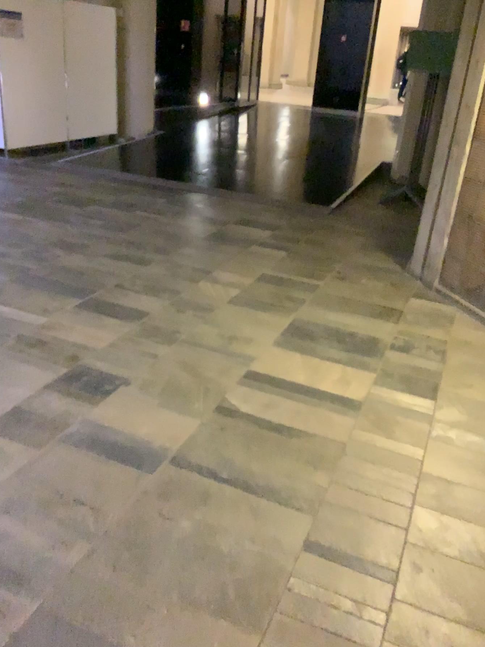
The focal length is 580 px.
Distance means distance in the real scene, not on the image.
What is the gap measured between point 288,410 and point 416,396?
2.17ft

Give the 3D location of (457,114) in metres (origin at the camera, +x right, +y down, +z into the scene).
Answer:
(1.41, -1.36, 3.80)

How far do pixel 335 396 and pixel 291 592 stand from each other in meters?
1.18

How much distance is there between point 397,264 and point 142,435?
9.75ft

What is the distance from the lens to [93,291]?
3738mm

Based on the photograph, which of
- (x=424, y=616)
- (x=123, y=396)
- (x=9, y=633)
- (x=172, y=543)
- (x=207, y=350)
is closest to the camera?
(x=9, y=633)

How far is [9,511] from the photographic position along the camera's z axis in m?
1.94

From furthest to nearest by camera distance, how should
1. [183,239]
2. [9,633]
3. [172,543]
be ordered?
[183,239] → [172,543] → [9,633]

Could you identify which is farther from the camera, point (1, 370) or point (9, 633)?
point (1, 370)

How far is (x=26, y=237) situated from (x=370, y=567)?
3820 mm

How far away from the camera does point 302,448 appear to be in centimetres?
241

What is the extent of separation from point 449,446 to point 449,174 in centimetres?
212

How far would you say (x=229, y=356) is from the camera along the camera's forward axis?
3.09 metres

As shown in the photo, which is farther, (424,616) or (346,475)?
(346,475)

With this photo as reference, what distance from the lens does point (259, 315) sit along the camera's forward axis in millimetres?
3597

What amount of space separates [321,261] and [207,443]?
2549 mm

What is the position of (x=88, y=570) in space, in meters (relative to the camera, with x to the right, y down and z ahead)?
(-0.46, 0.75, 1.76)

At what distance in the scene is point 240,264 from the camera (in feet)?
14.5

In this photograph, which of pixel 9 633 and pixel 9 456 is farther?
pixel 9 456

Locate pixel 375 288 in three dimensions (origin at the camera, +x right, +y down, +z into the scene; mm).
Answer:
(955, -250, 4171)

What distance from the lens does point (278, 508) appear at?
6.83ft

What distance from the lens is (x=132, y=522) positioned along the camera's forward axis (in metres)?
1.95

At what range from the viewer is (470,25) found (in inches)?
146
